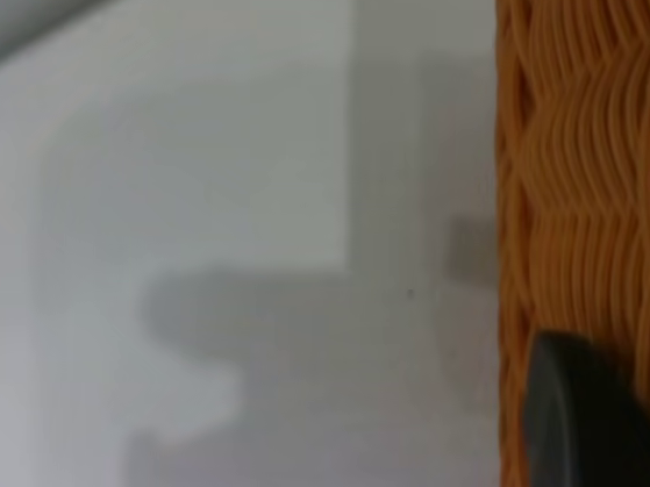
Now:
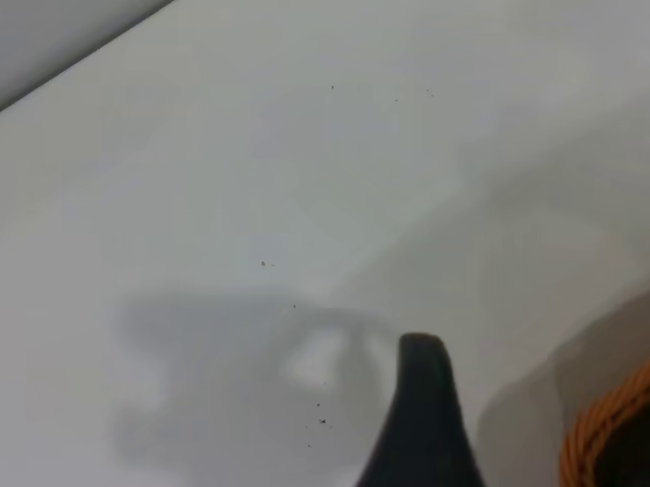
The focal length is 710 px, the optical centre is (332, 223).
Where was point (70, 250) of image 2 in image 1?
[133, 239]
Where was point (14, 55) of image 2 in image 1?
out of view
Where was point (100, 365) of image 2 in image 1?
[162, 411]
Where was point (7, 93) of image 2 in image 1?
[65, 15]
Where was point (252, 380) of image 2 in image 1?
[380, 455]
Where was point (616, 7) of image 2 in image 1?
out of view
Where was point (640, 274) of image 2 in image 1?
out of view
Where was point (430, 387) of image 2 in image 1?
on the gripper
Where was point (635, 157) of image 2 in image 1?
out of view
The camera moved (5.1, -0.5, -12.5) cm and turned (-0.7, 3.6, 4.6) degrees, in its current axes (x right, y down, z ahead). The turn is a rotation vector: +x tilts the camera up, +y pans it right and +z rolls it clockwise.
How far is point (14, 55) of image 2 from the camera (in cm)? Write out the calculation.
Match in image 1: out of view, so can't triangulate
Depth ~ 39.6 cm
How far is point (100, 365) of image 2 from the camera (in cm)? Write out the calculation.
Match in image 1: (162, 411)
Lens distortion: small
Without the rotation = (162, 411) rotated by (0.7, -3.6, -4.6) degrees = (130, 420)
Disparity in y = 420 - 365 = 55 px
Pixels from centre = 420 - 223 = 197 px
Depth = (focal length * move down - pixels from centre * move ahead) / disparity = (710 * (-0.5) - 197 * (-12.5)) / 55 = (-355 - (-2462.5)) / 55 = 2107.5 / 55 = 38.3 cm
